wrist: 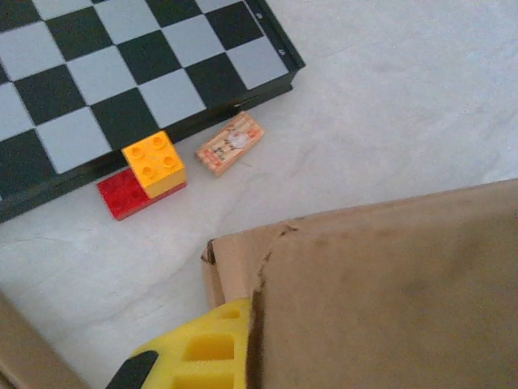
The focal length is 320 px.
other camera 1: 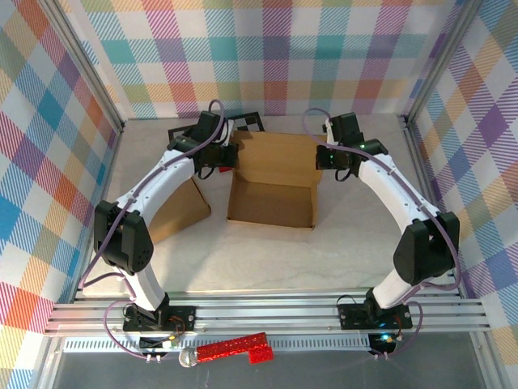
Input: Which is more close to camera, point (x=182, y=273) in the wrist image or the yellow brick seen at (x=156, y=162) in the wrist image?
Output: yellow brick seen at (x=156, y=162) in the wrist image
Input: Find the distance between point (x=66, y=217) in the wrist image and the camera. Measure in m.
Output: 0.258
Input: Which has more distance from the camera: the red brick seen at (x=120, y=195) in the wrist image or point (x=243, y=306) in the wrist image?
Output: red brick seen at (x=120, y=195) in the wrist image
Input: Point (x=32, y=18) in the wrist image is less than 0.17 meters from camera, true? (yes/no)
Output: no
